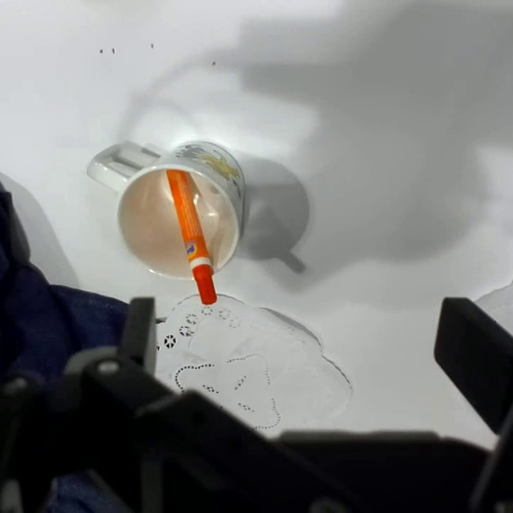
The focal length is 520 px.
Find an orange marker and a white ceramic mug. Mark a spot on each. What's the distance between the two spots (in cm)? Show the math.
Orange marker: pixel (190, 226), depth: about 40.6 cm
White ceramic mug: pixel (115, 168), depth: about 39.1 cm
Gap in the image plane: about 7.1 cm
Depth gap = 40.6 - 39.1 = 1.5 cm
Distance = sqrt(gap in the image plane^2 + depth gap^2) = sqrt(7.1^2 + 1.5^2) = 7.3 cm
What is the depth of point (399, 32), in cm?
37.3
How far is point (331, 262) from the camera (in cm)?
47.5
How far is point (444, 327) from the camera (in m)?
0.156
